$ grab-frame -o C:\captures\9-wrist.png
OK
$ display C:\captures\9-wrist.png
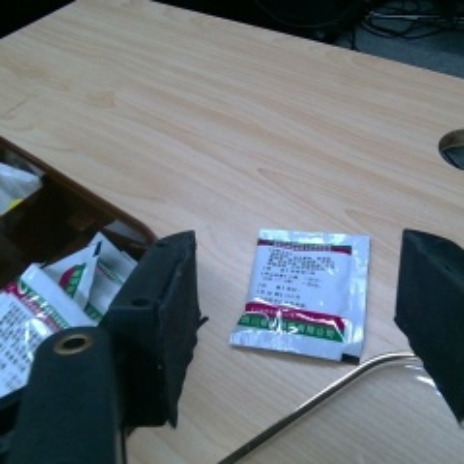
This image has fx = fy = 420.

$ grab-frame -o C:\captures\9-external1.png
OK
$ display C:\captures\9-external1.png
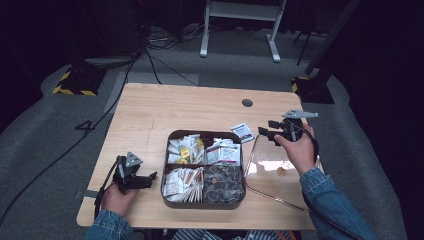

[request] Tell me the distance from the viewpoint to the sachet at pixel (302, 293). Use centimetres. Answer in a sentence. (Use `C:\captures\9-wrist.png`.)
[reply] The sachet at pixel (302, 293) sits about 23.9 centimeters away.
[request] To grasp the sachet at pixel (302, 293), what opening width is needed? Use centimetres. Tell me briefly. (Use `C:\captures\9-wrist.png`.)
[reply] Roughly 6.7 centimeters.
